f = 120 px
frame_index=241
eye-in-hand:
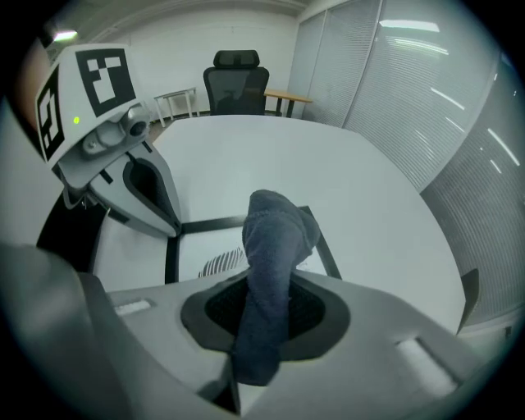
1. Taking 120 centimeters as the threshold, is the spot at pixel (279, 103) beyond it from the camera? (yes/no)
yes
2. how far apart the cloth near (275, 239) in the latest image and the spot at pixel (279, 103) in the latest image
Just about 232.5 centimeters.
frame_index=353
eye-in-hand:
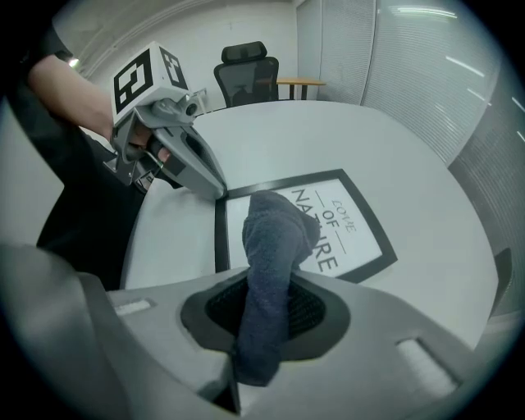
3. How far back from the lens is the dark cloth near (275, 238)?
The camera is 9.2 centimeters from the dark cloth near (275, 238).
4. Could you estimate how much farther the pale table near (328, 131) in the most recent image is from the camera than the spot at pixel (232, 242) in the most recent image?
The pale table near (328, 131) in the most recent image is 12.7 centimeters farther back.
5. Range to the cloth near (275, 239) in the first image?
That's 9.1 centimeters.
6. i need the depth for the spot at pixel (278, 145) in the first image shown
Depth: 30.9 centimeters.
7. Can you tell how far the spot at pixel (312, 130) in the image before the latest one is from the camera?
About 42.9 centimeters.
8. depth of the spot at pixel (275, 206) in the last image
Around 11.2 centimeters.
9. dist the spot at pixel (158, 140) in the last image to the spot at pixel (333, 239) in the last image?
Close to 21.7 centimeters.
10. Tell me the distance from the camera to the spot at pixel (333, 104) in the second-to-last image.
Roughly 127.4 centimeters.
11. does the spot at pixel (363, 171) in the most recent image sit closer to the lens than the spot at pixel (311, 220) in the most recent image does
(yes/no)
no
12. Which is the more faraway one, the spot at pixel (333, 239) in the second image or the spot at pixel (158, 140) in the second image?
The spot at pixel (333, 239) in the second image, it's more distant.
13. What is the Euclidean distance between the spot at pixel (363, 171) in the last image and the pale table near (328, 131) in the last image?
Looks like 15.0 centimeters.
